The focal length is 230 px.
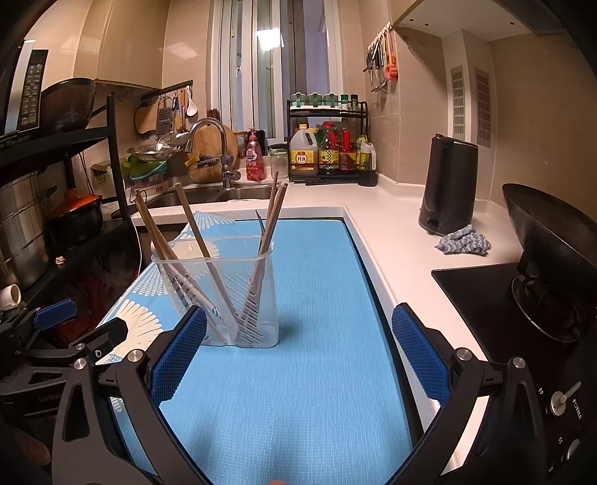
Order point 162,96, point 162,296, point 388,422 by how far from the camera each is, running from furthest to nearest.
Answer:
point 162,96 → point 162,296 → point 388,422

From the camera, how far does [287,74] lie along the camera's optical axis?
3.495ft

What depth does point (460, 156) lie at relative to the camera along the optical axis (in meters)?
0.402

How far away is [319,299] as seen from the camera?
39.8 cm

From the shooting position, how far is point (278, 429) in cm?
19.2

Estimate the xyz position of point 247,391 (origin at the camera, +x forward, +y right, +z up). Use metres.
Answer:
(0.238, -0.063, -0.183)

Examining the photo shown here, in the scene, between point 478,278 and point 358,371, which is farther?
point 478,278

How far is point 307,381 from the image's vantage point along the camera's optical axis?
25.3cm

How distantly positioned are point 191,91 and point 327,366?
1439mm

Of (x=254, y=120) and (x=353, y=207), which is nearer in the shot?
(x=353, y=207)

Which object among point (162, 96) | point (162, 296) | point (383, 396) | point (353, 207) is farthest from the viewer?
point (162, 96)

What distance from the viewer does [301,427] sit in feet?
0.638

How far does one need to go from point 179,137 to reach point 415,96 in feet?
3.893

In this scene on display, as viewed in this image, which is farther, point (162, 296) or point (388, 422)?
point (162, 296)

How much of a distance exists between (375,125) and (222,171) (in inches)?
30.95

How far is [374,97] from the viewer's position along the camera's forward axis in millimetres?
888

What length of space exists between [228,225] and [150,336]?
0.437 m

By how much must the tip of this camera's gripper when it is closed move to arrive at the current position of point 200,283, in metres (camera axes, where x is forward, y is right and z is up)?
(0.128, -0.119, -0.011)

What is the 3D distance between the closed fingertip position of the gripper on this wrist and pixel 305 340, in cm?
21.5

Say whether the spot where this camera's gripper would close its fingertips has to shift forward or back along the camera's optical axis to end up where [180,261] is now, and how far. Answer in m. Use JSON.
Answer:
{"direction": "forward", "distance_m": 0.113}

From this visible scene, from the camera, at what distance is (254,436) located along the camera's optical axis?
183 millimetres

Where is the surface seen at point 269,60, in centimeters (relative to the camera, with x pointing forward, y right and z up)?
(103.6, -17.1, 109.2)

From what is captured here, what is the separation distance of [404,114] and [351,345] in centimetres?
77.3

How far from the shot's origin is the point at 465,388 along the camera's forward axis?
4.7cm

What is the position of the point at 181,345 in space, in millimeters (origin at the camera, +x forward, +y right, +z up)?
(80, -49, -42)

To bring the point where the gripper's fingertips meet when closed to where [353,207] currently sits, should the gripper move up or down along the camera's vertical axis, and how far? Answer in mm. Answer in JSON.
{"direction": "up", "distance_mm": 151}

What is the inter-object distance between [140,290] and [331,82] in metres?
1.327
